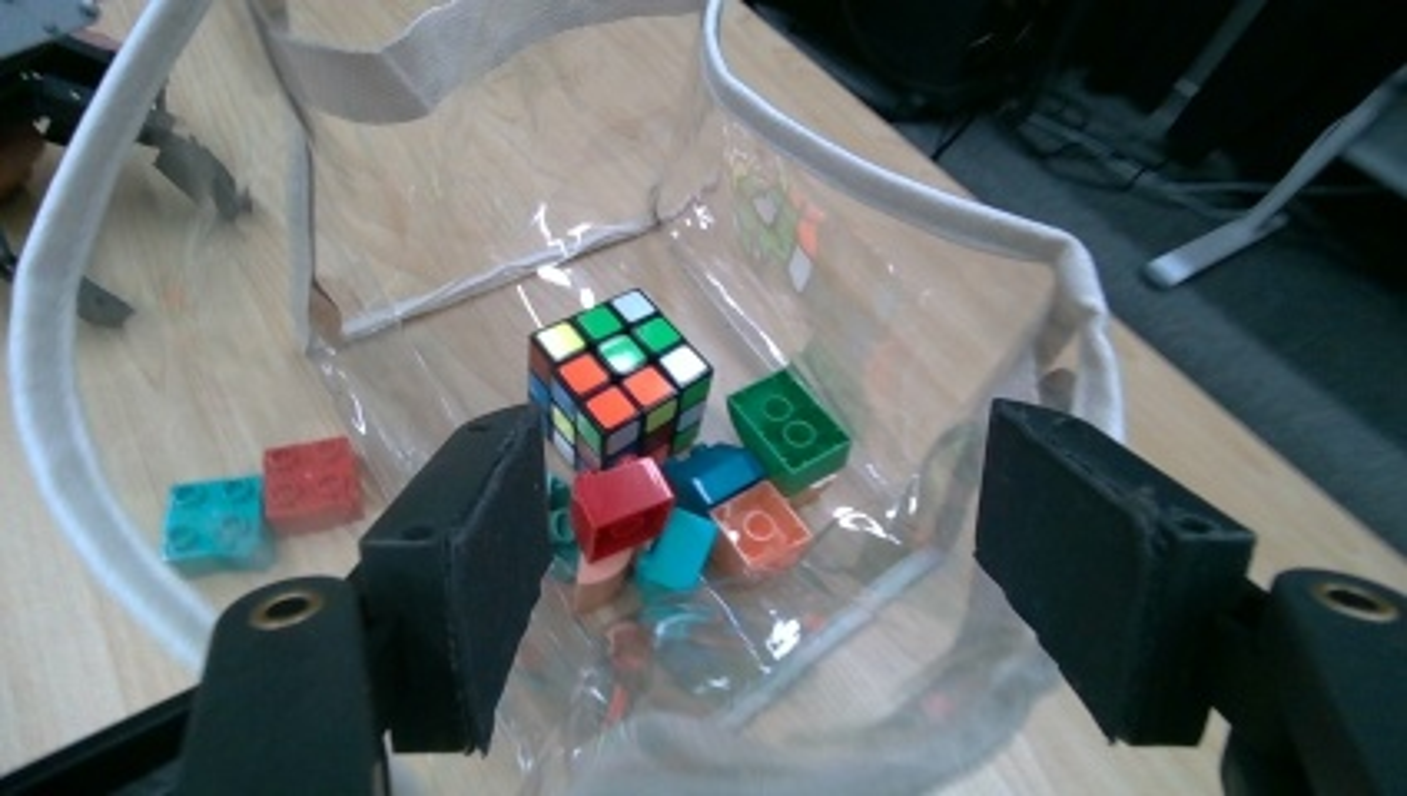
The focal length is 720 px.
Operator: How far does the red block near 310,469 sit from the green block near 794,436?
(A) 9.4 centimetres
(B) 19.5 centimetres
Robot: (B) 19.5 centimetres
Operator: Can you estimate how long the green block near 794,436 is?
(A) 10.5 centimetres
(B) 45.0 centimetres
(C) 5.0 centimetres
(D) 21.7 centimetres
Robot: (C) 5.0 centimetres
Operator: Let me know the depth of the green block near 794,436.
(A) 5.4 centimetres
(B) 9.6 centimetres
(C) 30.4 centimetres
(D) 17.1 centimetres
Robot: (C) 30.4 centimetres
